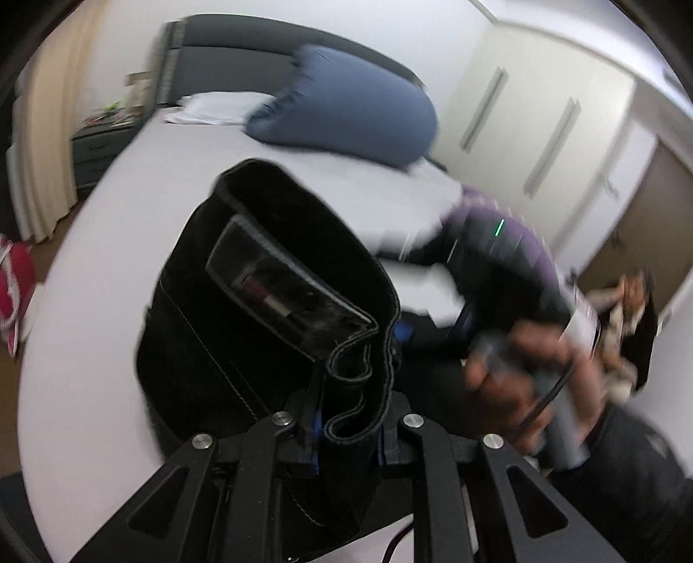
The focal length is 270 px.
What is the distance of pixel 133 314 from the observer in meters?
0.236

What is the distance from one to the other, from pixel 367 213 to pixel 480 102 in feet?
8.858

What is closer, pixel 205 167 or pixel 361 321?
pixel 361 321

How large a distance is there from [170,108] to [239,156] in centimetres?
110.2

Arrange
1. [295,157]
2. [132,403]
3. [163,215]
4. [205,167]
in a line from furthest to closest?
[295,157], [205,167], [163,215], [132,403]

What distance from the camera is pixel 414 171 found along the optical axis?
1.200 metres

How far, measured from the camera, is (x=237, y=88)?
123.1cm

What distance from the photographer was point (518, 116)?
177.0cm

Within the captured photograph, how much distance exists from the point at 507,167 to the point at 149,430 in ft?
9.774

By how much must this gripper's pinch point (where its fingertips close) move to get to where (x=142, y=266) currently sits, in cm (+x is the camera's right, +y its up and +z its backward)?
(-28.2, 8.1, -15.5)

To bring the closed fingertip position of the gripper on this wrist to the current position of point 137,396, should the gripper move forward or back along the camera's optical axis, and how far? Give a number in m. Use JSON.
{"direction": "forward", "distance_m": 0.050}

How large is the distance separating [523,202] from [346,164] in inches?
84.69

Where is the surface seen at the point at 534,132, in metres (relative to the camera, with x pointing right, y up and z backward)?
(1.797, 1.612, -1.707)

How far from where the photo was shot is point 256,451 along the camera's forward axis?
0.065 m

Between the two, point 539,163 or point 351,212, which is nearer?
point 351,212

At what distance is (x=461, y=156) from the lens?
7.944 feet

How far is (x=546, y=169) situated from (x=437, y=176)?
1.522 meters

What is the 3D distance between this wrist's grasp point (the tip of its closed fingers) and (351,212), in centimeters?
51.0

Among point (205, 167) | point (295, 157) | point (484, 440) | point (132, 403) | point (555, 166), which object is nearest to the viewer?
point (484, 440)

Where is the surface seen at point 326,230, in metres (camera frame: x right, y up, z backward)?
(-0.010, 0.034, -0.129)

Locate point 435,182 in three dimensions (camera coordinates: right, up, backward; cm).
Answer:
(43.7, 58.7, -118.9)

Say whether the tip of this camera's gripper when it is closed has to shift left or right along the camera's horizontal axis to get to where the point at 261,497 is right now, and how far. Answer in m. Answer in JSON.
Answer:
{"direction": "left", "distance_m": 0.020}

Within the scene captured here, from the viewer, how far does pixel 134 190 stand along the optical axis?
395mm

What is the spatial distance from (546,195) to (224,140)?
2.595 m

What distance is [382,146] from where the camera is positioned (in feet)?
3.190

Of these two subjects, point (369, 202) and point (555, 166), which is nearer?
point (369, 202)

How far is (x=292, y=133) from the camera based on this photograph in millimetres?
823
